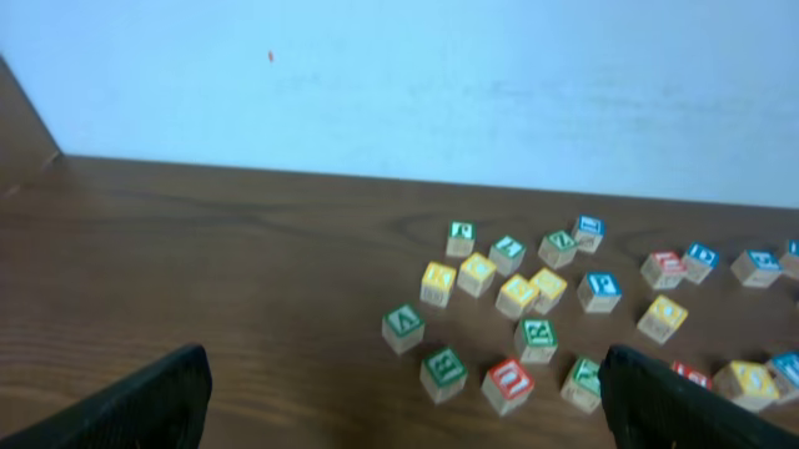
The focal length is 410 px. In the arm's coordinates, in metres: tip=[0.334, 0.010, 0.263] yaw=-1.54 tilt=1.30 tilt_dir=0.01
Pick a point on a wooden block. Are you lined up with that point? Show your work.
Wooden block: pixel (581, 392)
Spot straight below the gripper: below the image
Error right in the image ≈ 0.171 m
Error up in the image ≈ 0.116 m
Image right, in the arm's axes = (cos(yaw), sin(yaw)) = (cos(-1.54), sin(-1.54)) = (0.031, -1.000)
Image up, in the arm's axes = (-sin(yaw), cos(yaw)) = (1.000, 0.031)
Move = error right × image right + error up × image up = 0.171 × (0.031, -1.000) + 0.116 × (1.000, 0.031) = (0.121, -0.167) m
Goal = tip + move = (0.334, 0.010) + (0.121, -0.167) = (0.455, -0.157) m
Distance to move = √(0.121² + (-0.167)²) = 0.206 m
Lined up (within 0.02 m)? 0.206 ≥ 0.02, so no
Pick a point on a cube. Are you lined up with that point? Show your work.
Cube: pixel (664, 317)
Spot straight below the gripper: below the image
Error right in the image ≈ 0.276 m
Error up in the image ≈ 0.190 m
Image right, in the arm's axes = (cos(yaw), sin(yaw)) = (cos(-1.54), sin(-1.54)) = (0.031, -1.000)
Image up, in the arm's axes = (-sin(yaw), cos(yaw)) = (1.000, 0.031)
Move = error right × image right + error up × image up = 0.276 × (0.031, -1.000) + 0.190 × (1.000, 0.031) = (0.199, -0.270) m
Goal = tip + move = (0.334, 0.010) + (0.199, -0.270) = (0.533, -0.260) m
Distance to move = √(0.199² + (-0.270)²) = 0.335 m
Lined up (within 0.02 m)? 0.335 ≥ 0.02, so no
